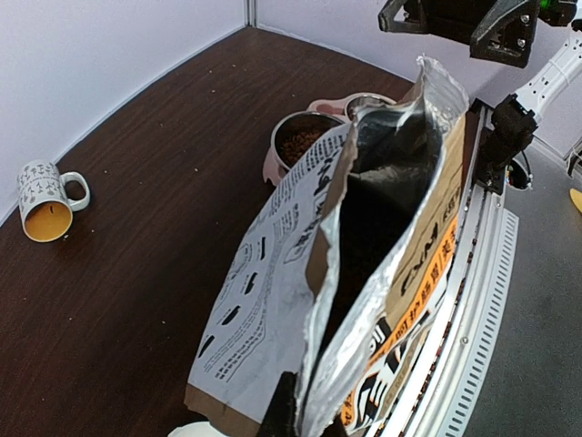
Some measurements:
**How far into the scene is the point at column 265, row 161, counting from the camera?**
18.3 inches

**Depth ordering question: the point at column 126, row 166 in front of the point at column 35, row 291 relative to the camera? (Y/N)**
N

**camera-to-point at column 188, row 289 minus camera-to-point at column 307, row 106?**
-7.9 inches

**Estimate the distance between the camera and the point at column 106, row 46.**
18.6 inches

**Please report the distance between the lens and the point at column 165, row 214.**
17.3 inches

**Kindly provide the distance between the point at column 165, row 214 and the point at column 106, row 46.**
15.9 inches

